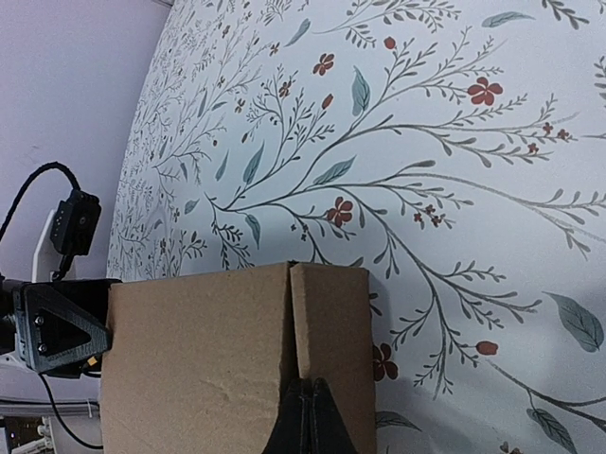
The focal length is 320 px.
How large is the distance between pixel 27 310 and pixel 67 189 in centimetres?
50.2

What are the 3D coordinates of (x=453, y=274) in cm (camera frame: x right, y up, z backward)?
(5.7, -1.9, -11.3)

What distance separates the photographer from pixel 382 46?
151 millimetres

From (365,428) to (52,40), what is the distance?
2.701ft

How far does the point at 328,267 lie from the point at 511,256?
68mm

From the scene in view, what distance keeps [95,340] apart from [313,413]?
179 millimetres

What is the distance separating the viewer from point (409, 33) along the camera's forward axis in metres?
0.14

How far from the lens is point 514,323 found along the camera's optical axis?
0.09 m

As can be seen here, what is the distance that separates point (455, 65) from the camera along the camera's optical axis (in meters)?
0.12

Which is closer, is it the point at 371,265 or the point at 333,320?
the point at 333,320

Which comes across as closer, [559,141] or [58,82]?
[559,141]

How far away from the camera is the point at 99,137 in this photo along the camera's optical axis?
584mm

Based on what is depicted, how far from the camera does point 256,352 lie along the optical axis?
10.7 cm

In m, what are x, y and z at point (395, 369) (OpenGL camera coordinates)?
(0.039, -0.061, -0.124)

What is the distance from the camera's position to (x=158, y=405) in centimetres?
13.5

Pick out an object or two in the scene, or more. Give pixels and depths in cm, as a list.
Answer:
- box (218,350): 11.9 cm

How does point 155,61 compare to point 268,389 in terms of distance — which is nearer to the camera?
point 268,389

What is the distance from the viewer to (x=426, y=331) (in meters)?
0.12
